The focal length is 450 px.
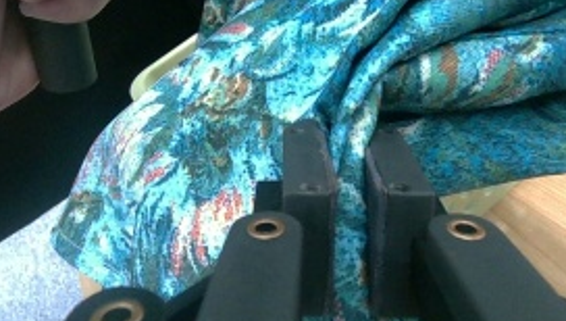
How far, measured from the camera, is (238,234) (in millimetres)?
70

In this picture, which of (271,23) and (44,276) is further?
(44,276)

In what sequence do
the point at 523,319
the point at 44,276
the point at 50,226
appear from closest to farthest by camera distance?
the point at 523,319, the point at 44,276, the point at 50,226

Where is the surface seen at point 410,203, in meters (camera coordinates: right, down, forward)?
(0.022, 0.007, 0.076)

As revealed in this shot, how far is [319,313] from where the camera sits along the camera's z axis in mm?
81

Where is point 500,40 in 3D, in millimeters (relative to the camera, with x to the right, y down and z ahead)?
(48, -26, 95)

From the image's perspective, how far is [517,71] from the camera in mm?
95

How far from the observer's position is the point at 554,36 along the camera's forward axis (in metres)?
0.095

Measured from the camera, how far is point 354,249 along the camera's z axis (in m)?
0.086

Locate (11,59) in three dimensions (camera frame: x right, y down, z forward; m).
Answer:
(-0.116, -0.043, 0.193)

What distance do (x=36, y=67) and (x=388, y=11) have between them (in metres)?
0.170

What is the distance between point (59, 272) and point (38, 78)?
120.9 centimetres

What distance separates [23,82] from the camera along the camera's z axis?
203mm

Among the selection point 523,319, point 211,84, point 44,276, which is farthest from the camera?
point 44,276

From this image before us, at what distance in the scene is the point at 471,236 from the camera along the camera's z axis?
0.070 m

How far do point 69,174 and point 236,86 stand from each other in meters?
1.033

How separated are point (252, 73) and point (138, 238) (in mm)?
54

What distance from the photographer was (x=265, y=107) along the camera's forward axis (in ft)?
0.360

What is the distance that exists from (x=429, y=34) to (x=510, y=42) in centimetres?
1.9

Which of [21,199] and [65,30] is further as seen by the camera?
[21,199]

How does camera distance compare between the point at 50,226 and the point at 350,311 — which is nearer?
the point at 350,311

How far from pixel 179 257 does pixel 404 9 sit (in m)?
0.076

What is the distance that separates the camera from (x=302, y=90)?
0.337ft
